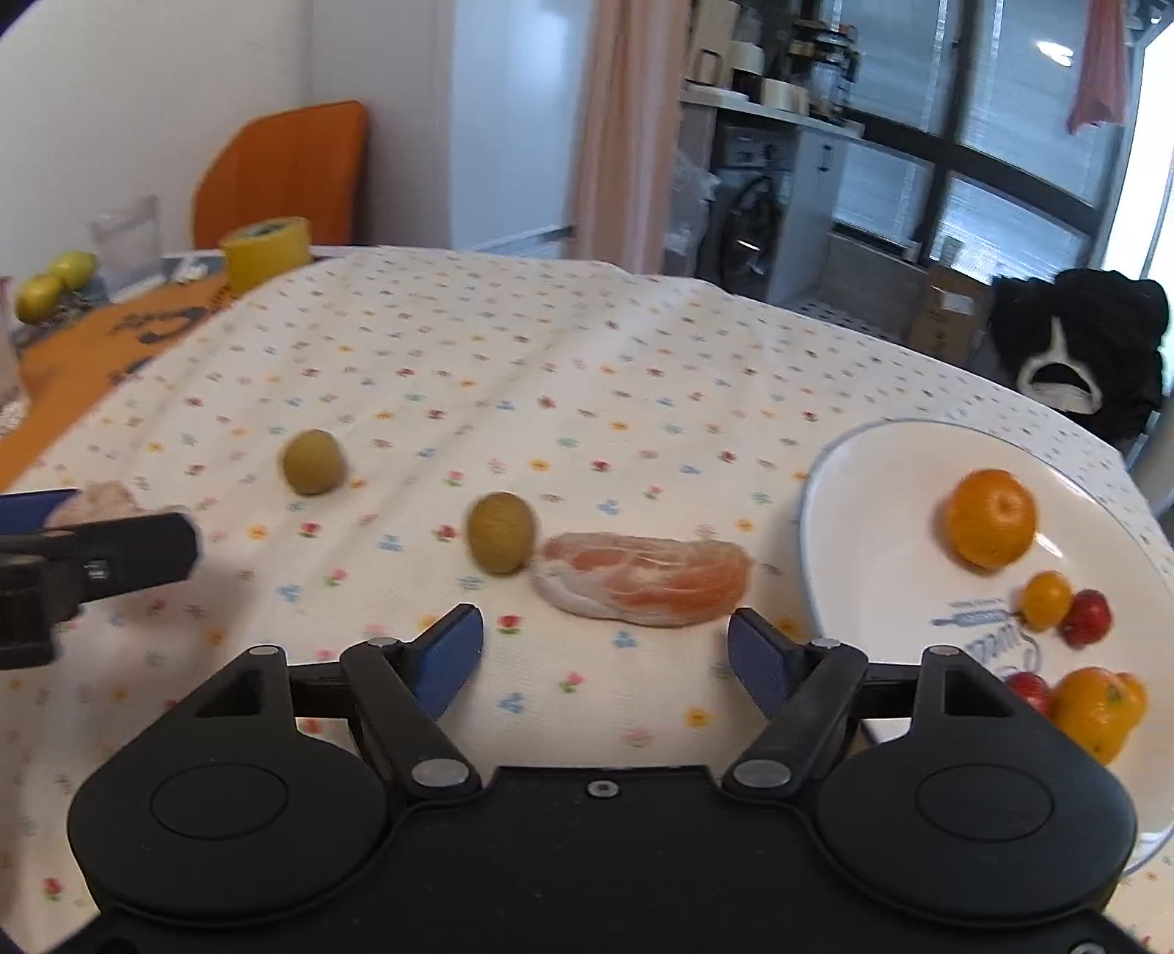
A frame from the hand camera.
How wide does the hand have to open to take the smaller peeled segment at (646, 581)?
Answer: 2.8 cm.
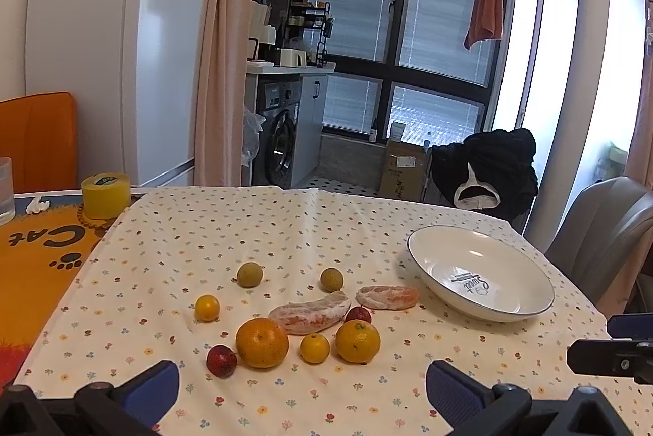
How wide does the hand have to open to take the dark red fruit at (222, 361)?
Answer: 2.5 cm.
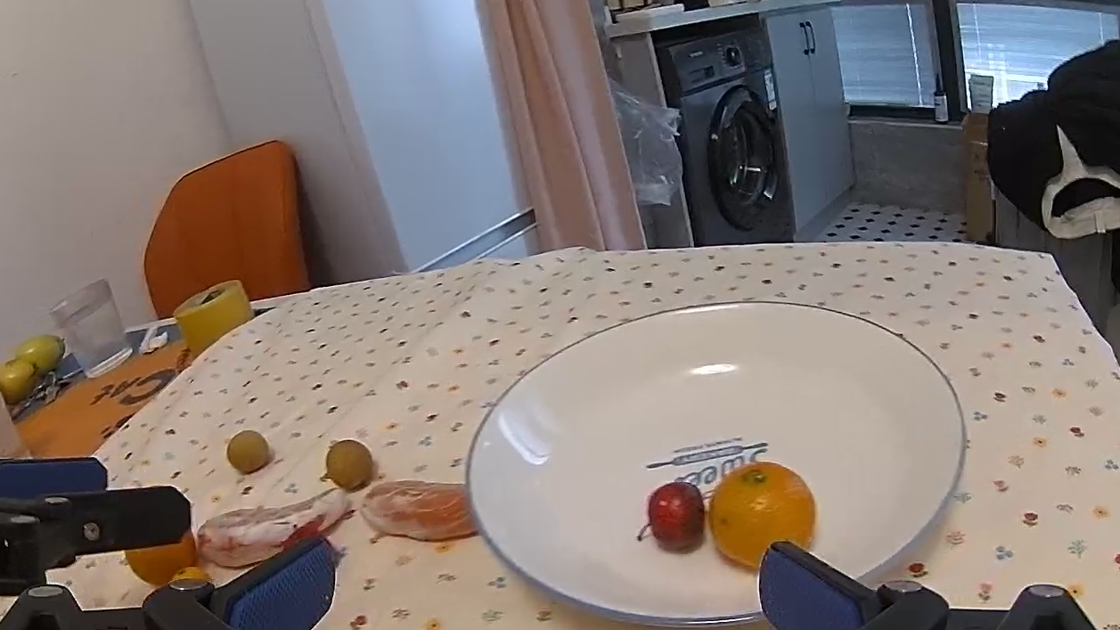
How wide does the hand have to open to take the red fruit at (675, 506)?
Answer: 2.2 cm.
